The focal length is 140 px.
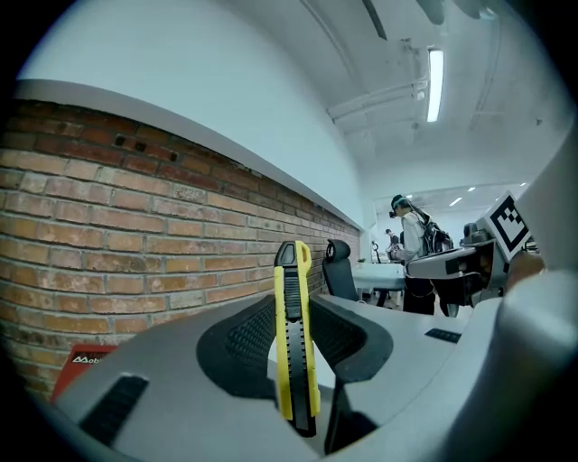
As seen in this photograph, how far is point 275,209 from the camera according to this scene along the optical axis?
0.694 metres

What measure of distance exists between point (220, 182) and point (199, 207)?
13.1 centimetres

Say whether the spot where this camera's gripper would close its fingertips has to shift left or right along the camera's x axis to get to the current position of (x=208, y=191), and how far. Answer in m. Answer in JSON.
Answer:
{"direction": "left", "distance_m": 0.295}

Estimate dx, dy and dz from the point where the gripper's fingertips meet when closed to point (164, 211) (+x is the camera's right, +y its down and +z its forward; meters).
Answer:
(-0.374, -0.109, 0.204)

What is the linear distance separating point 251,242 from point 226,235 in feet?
0.389

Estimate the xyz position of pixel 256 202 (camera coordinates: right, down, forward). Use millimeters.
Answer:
(-151, -127, 604)

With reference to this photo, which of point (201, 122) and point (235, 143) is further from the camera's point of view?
point (235, 143)

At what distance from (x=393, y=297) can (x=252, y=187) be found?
3.053m

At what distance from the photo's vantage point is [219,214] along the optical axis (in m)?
0.458

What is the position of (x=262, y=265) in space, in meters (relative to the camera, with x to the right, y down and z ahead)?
(-0.126, 0.160, 0.598)

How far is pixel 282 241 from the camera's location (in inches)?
28.37

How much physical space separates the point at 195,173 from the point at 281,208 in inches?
17.54

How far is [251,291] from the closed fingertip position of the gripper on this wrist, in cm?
50.4

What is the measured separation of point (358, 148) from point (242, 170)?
8.926 ft

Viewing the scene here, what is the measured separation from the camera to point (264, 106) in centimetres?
48.6

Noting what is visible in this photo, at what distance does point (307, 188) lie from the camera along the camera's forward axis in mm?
737

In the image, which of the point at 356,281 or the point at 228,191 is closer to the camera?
the point at 228,191

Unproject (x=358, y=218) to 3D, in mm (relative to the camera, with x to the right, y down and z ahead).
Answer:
(973, -168, 1834)

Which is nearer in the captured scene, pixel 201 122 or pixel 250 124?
pixel 201 122

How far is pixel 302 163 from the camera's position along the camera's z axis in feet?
2.285

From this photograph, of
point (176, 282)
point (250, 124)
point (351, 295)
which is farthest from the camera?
point (351, 295)

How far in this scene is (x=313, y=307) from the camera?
91mm

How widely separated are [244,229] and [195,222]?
0.193m

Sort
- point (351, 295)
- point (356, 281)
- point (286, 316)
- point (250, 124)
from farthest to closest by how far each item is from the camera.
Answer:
point (356, 281) → point (351, 295) → point (250, 124) → point (286, 316)

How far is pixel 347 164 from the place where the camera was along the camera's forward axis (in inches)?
67.04

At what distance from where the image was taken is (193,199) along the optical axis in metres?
0.386

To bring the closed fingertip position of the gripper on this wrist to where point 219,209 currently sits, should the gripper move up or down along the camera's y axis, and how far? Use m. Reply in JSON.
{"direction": "up", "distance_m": 0.129}
